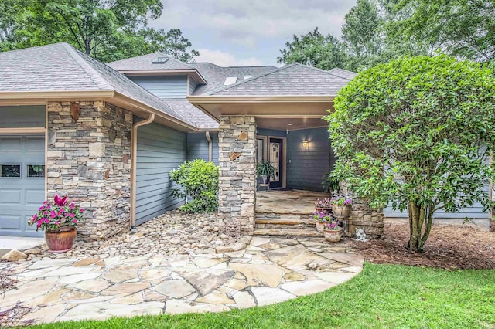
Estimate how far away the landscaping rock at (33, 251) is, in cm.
411.9
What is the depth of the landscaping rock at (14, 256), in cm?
384.9
